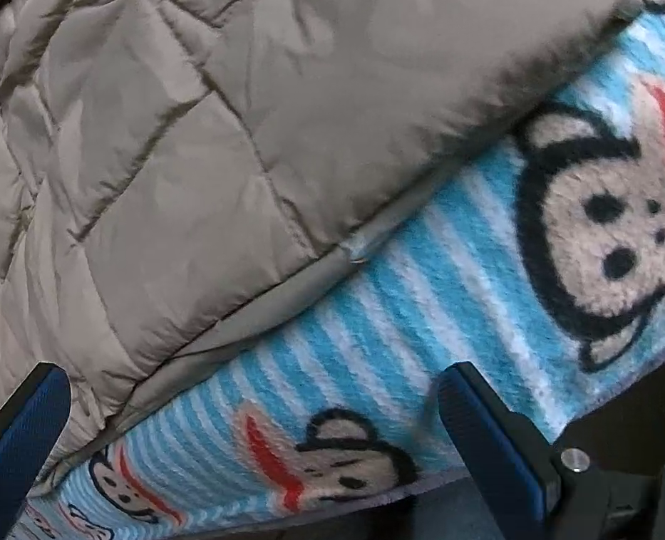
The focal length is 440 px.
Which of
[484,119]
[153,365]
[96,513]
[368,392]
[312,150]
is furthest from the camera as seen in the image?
[96,513]

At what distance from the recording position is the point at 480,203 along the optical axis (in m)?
0.115

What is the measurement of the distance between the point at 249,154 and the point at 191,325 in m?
0.060

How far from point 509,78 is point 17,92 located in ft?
0.891

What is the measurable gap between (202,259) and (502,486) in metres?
0.109

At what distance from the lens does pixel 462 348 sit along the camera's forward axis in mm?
122

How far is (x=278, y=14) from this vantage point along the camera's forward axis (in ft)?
0.401

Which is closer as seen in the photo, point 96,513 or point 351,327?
point 351,327

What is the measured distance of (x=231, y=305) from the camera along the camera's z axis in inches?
5.30

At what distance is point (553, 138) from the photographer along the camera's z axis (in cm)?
10.4

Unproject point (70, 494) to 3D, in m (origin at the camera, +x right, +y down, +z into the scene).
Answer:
(-0.195, 0.182, 0.267)

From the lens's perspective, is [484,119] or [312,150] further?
[312,150]

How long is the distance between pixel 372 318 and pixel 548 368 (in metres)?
0.056

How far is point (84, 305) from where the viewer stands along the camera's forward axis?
175mm

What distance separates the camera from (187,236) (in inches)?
5.51

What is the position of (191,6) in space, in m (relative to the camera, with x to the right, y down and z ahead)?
(-0.050, -0.101, 0.139)

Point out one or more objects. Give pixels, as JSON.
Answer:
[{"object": "blue-and-white striped fleece blanket", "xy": [656, 98]}]

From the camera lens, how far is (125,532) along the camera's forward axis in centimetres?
26.9
